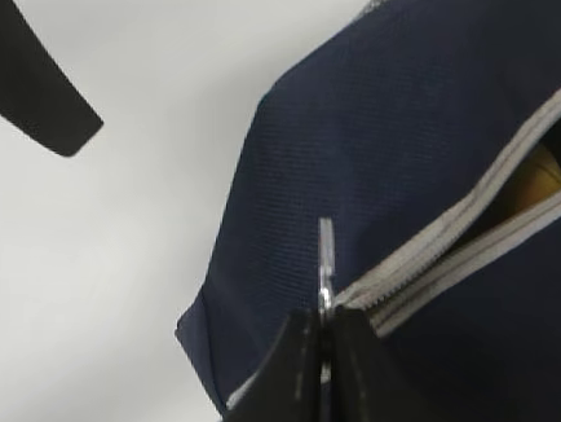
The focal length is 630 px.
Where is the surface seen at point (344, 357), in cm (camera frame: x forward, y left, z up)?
(9.6, -1.0, -2.2)

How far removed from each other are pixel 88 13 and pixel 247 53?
4.87 inches

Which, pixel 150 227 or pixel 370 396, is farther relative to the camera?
pixel 150 227

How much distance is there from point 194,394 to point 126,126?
18.8 centimetres

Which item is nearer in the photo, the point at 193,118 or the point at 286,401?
the point at 286,401

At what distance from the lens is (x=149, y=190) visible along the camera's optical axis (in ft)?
1.402

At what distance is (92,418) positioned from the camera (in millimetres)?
376

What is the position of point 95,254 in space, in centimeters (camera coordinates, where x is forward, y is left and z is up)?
(41.4, 11.7, -2.8)

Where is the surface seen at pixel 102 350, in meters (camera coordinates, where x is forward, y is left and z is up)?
(0.391, 0.106, -0.084)

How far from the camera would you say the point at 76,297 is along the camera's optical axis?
1.327 feet

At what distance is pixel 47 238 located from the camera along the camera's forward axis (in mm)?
421

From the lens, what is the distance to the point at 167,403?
37.5 cm

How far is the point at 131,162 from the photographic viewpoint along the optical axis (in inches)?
17.18

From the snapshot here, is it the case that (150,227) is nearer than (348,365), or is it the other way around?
(348,365)

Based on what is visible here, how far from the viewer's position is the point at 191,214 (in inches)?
16.46

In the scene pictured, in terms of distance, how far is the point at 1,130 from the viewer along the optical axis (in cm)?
45.5

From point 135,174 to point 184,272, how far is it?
0.257ft

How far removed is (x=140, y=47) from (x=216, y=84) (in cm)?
6.5

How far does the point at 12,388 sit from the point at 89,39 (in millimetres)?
246

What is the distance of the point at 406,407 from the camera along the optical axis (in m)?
0.082
